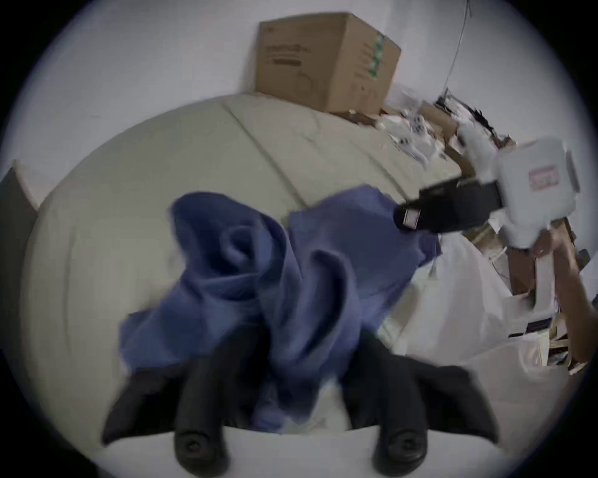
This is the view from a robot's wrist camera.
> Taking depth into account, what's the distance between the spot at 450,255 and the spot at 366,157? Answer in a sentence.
The spot at 366,157 lies at a distance from the spot at 450,255 of about 26.9cm.
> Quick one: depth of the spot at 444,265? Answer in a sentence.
The depth of the spot at 444,265 is 22.2cm.
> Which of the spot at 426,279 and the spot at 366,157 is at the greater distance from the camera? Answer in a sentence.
Of the spot at 426,279 and the spot at 366,157, the one sitting further away is the spot at 366,157.
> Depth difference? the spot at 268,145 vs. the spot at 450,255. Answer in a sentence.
From the camera, the spot at 268,145 is more distant than the spot at 450,255 by 9.2cm.
